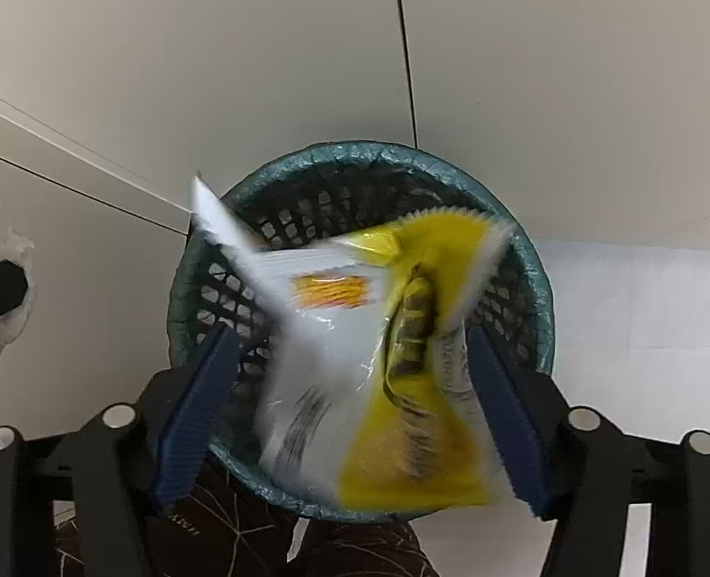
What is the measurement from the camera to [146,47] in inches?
8.79

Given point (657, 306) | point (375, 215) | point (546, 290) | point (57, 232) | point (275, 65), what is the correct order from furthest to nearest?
1. point (657, 306)
2. point (57, 232)
3. point (375, 215)
4. point (546, 290)
5. point (275, 65)

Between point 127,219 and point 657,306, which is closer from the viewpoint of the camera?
point 127,219

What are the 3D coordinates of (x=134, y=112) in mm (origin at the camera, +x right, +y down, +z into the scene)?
(-198, -150, 330)

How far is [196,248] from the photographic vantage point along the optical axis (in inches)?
12.36

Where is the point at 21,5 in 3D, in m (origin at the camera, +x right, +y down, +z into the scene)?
(-0.205, -0.159, 0.163)

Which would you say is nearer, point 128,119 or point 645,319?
point 128,119

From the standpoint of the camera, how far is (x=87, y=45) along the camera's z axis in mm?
219

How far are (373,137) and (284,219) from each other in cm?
10.5

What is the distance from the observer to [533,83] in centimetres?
22.5

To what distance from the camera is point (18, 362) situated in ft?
1.359

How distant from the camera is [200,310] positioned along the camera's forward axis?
0.336 m

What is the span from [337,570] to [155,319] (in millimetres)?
518

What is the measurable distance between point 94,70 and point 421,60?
0.780 ft

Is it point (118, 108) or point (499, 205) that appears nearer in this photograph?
point (499, 205)

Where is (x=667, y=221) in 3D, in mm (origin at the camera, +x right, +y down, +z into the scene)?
(398, -70, 449)

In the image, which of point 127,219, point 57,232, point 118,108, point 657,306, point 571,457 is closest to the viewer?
point 571,457

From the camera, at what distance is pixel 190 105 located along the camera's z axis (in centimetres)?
31.3

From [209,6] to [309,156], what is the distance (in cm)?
13.6

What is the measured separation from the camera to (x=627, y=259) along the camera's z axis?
0.730 meters

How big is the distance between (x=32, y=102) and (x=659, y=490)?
0.490m

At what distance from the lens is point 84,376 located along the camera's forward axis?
1.776ft

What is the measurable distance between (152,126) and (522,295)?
356 millimetres
